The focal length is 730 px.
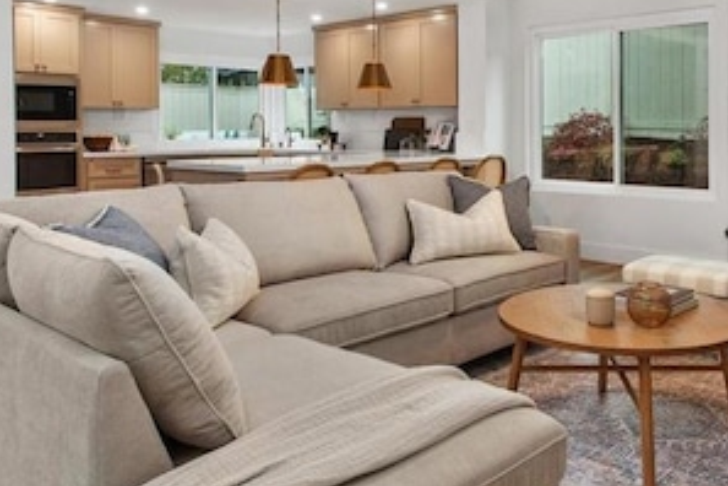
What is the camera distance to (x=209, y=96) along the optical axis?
9.78 meters

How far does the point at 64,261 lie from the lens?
175 centimetres

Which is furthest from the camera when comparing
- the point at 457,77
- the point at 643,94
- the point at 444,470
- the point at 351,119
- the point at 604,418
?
the point at 351,119

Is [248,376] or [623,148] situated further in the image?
[623,148]

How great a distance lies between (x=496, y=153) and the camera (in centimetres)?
649

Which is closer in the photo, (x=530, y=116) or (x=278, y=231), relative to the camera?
(x=278, y=231)

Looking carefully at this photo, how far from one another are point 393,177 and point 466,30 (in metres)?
3.15

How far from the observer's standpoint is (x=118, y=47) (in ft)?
26.3

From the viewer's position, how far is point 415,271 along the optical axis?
3.54 meters

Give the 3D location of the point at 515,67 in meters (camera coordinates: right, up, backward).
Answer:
(1.41, 1.63, -6.54)

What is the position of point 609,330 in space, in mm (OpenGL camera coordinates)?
(883, -316, -2553)

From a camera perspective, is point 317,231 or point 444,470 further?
point 317,231

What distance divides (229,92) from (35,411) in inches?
339

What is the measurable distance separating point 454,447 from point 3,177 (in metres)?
3.19

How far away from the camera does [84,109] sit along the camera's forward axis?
810cm

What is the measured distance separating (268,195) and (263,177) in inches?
63.4

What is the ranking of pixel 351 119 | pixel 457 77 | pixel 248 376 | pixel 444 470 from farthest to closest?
pixel 351 119, pixel 457 77, pixel 248 376, pixel 444 470

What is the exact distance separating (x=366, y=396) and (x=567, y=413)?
143 cm

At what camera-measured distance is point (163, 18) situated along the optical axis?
874cm

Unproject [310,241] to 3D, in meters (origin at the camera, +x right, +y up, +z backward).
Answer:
(-0.22, 0.02, -3.41)

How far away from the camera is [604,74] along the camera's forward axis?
5.98 meters

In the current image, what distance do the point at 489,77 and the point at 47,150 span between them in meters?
3.93

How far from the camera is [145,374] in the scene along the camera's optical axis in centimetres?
162
